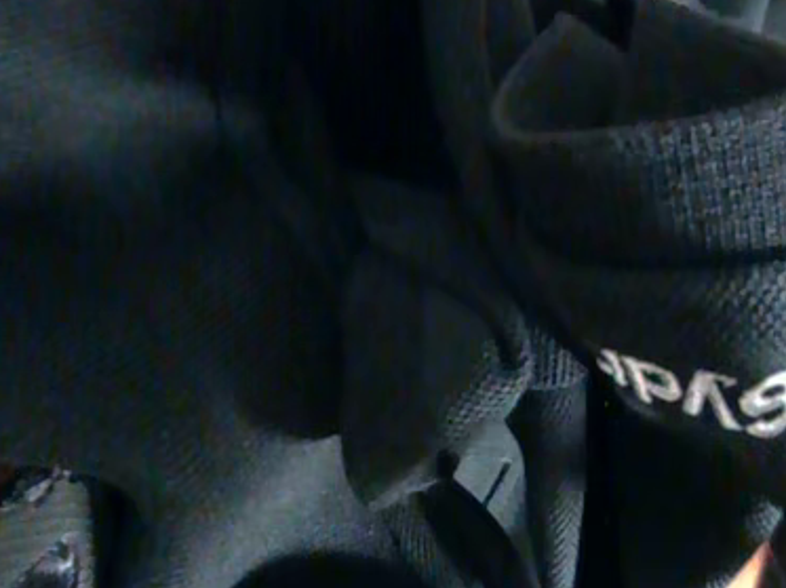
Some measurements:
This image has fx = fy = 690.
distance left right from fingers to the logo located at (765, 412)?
Approximately 4.1 cm right.
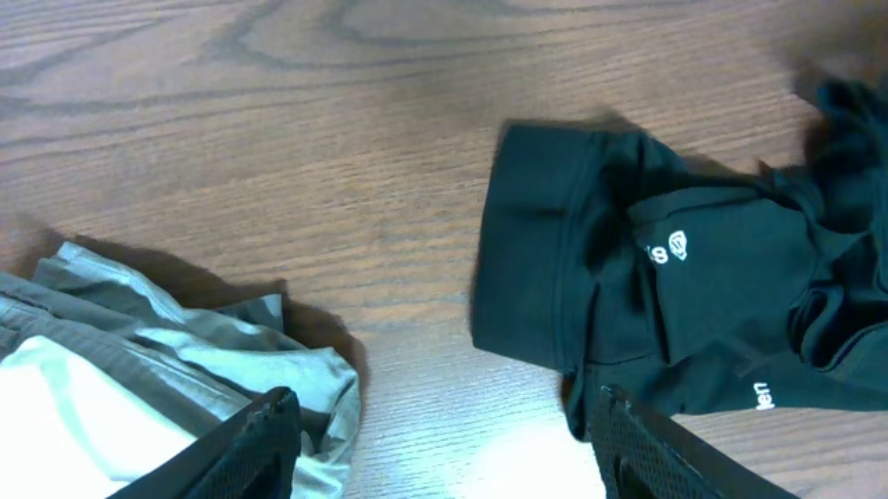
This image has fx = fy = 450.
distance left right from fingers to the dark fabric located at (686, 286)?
Approximately 14.4 cm right.
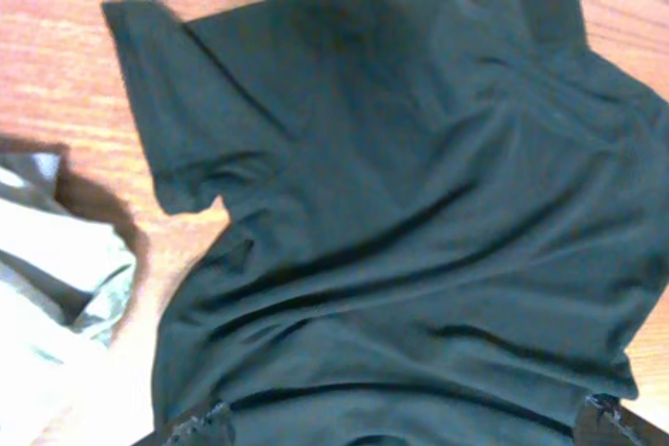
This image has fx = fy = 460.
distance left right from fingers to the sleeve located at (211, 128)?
Approximately 14.3 cm left.
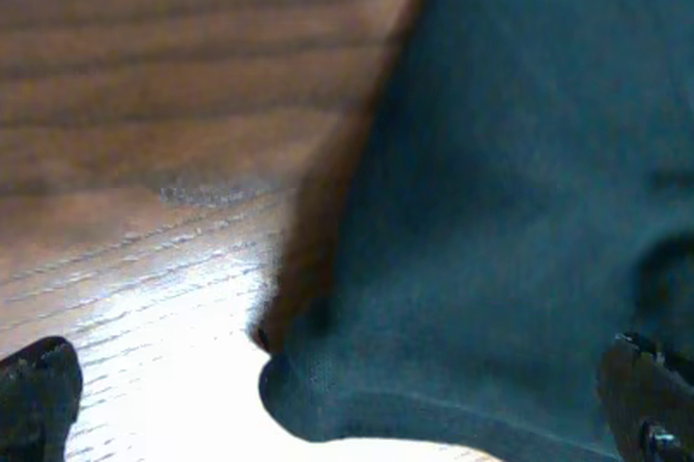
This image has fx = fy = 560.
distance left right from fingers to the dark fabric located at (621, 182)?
Approximately 8.6 cm right.
